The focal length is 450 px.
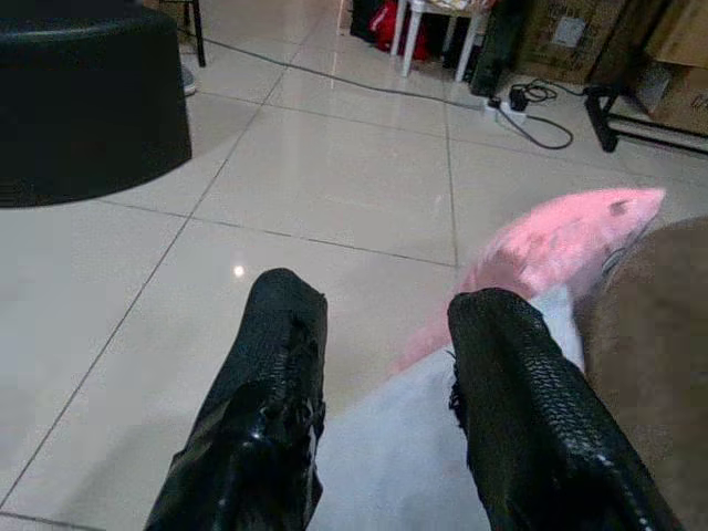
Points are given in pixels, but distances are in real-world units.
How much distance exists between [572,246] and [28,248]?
0.916 meters

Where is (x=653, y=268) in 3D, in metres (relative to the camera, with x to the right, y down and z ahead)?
(0.264, 0.005, 0.401)

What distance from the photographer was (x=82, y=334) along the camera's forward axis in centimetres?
73.4

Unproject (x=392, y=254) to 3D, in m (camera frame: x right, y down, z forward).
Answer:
(0.077, -0.016, 0.941)

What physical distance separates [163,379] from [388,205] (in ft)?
1.991

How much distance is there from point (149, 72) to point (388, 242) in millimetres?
589

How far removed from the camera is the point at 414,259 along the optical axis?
3.085 feet

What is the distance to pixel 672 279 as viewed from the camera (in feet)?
1.253

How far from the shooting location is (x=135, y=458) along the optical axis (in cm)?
60.6

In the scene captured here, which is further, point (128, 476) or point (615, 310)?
point (128, 476)

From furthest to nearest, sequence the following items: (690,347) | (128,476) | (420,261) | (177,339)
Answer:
(420,261) → (177,339) → (128,476) → (690,347)

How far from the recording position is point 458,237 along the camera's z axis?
100.6 cm

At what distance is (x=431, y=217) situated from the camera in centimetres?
104.6

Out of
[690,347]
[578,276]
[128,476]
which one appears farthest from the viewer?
[128,476]

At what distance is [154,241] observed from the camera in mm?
890

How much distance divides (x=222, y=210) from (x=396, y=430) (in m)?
0.747

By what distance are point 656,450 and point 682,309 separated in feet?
0.418

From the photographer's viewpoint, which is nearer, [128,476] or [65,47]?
[128,476]

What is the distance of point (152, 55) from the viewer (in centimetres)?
88.6

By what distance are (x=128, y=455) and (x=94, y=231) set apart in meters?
0.476

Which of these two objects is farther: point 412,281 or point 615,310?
point 412,281

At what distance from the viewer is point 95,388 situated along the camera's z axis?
2.199 feet

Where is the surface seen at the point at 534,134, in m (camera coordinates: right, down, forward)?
(0.559, -0.399, 1.405)
